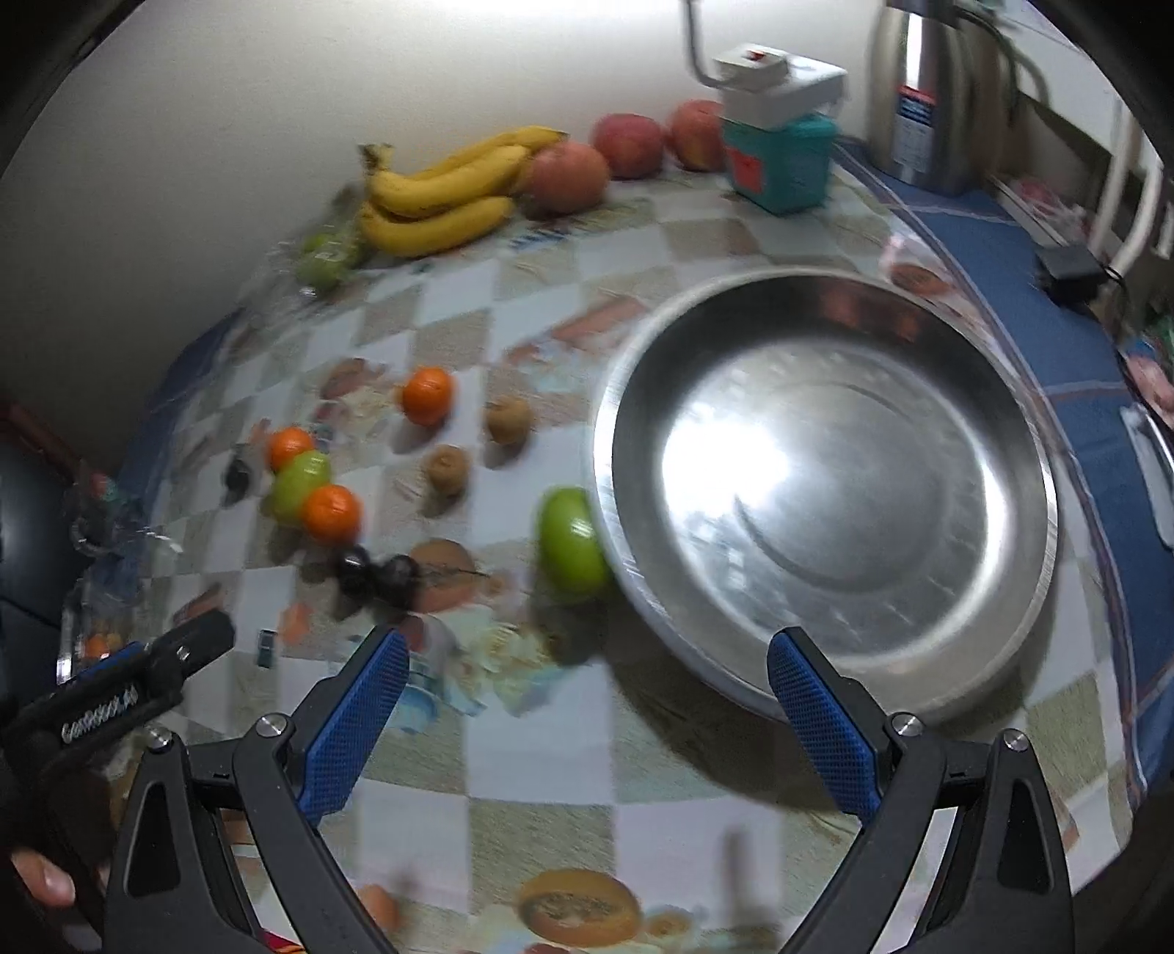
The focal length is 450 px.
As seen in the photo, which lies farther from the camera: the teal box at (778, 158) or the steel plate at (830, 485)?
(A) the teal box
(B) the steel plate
(A) the teal box
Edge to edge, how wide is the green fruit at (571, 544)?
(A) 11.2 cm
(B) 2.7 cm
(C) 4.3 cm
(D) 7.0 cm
(B) 2.7 cm
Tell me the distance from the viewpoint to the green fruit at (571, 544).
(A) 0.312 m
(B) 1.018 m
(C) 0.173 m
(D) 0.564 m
(C) 0.173 m
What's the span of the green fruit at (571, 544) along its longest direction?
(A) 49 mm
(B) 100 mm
(A) 49 mm
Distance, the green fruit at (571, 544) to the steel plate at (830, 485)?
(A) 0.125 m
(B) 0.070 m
(A) 0.125 m
